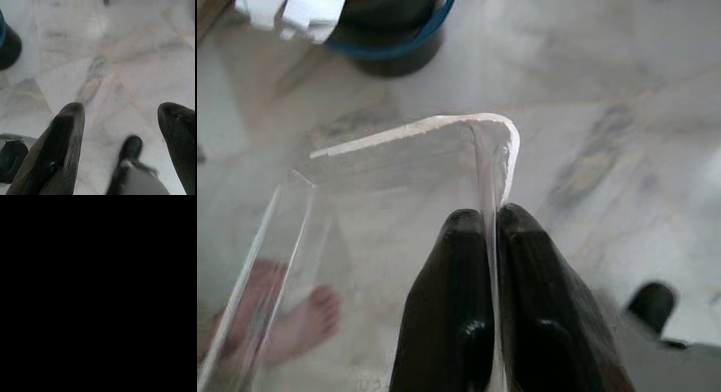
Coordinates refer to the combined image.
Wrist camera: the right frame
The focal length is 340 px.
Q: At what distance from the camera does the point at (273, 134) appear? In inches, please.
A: 32.4 inches from the camera.
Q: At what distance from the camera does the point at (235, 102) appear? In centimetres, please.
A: 83.6 centimetres.
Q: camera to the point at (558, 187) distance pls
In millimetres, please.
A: The depth is 655 millimetres.
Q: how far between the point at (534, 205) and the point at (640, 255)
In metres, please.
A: 0.223 metres or so.
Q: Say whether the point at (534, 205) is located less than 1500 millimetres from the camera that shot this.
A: yes
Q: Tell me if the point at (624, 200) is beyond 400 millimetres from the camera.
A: yes
